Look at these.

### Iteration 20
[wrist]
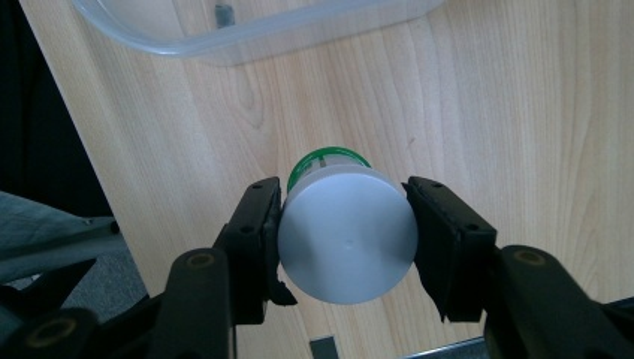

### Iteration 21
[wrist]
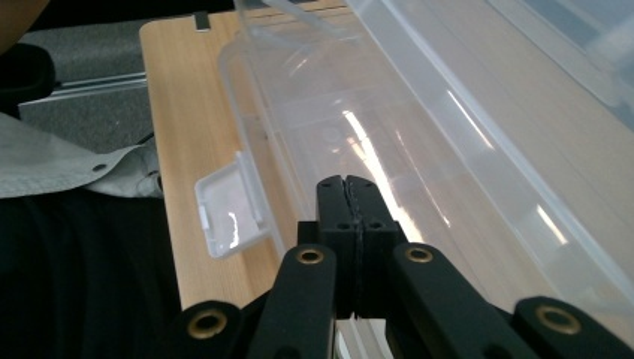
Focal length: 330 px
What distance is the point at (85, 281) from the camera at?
278 mm.
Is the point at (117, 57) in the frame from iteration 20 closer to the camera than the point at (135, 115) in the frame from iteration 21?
Yep.
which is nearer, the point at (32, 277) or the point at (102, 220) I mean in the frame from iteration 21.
The point at (32, 277).
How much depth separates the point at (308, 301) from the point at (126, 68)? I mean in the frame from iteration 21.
1312 mm.
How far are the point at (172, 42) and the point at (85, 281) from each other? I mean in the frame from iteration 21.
341 mm.
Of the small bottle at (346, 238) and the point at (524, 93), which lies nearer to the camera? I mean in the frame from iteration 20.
The small bottle at (346, 238).
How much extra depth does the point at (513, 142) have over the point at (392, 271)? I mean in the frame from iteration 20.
150 mm.
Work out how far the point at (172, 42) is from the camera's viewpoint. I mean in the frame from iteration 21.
464 mm.
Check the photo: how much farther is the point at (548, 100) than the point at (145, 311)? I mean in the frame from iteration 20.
169 mm.
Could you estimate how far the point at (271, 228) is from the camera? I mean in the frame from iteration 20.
80 mm.
